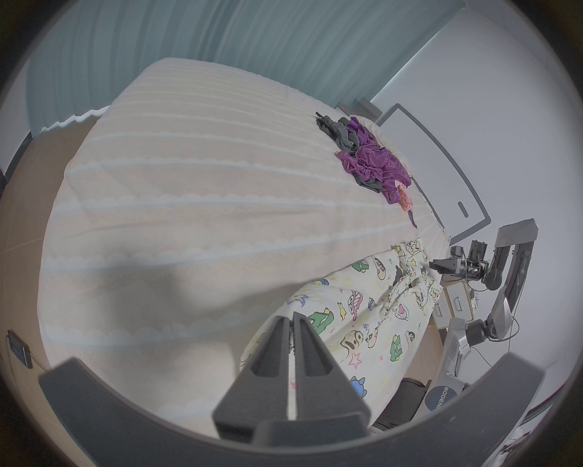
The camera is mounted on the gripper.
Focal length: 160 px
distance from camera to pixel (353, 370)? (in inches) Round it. 6 inches
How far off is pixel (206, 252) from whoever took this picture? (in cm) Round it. 17 centimeters
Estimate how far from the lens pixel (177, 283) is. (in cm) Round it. 14 centimeters
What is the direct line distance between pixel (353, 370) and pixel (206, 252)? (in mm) 235 millimeters
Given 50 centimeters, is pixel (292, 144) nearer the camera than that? Yes
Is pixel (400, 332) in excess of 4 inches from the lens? Yes
